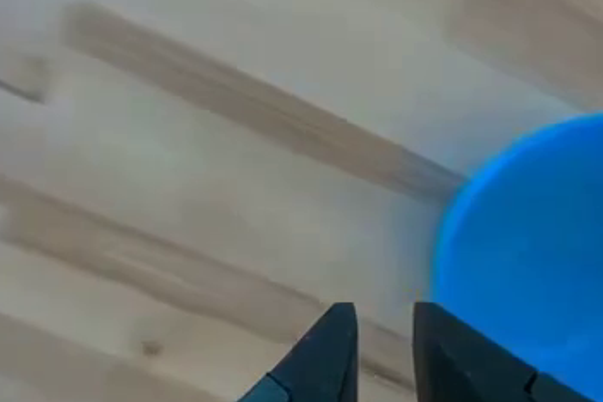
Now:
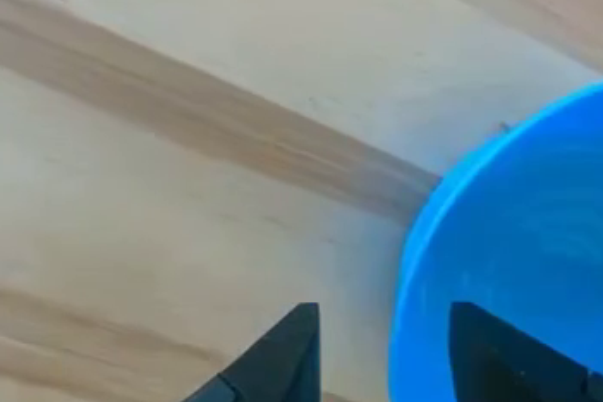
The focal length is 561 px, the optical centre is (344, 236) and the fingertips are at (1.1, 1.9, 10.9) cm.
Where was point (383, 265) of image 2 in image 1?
[424, 237]
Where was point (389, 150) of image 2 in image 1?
[425, 155]
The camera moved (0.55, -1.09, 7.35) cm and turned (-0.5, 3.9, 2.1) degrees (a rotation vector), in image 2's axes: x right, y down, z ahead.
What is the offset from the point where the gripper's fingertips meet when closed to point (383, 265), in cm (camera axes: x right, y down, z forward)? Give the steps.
Same point in image 1: (424, 237)
Lens distortion: small
Corrected for the turn = (424, 237) rotated by (0.5, -3.9, -2.1) degrees = (385, 230)
Disparity in y = 230 - 265 = -35 px
Pixels from centre = 230 - 236 = -6 px
Depth = (focal length · move down - pixels from centre · move ahead) / disparity = (561 · (-1.09) - (-6) · 7.35) / (-35) = (-611.49 - (-44.1)) / (-35) = -567.39 / (-35) = 16.2 cm
Right of the camera = (x - centre x) · depth / focal length = (383 - 344) · 16.2 / 561 = 1.1 cm
Down from the camera = (y - centre y) · depth / focal length = (265 - 236) · 16.2 / 561 = 0.8 cm
From the fingertips = (right, down, depth) - fingertips = (1.1, 0.8, 16.2) - (1.1, 1.9, 10.9) = (0.0, -1.1, 5.3) cm
Between the fingers? no
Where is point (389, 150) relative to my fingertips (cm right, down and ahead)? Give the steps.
Same point in image 1: (425, 155)
Lens distortion: small
Corrected for the turn = (425, 155) rotated by (0.5, -3.9, -2.1) degrees = (383, 148)
Disparity in x = 383 - 389 = -6 px, too small to triangulate
Depth ≈ 15.2 cm
Right of the camera = (x - centre x) · depth / focal length = (389 - 344) · 15.2 / 561 = 1.2 cm
Down from the camera = (y - centre y) · depth / focal length = (150 - 236) · 15.2 / 561 = -2.3 cm
From the fingertips = (right, down, depth) - fingertips = (1.2, -2.3, 15.2) - (1.1, 1.9, 10.9) = (0.1, -4.2, 4.3) cm
Between the fingers? no
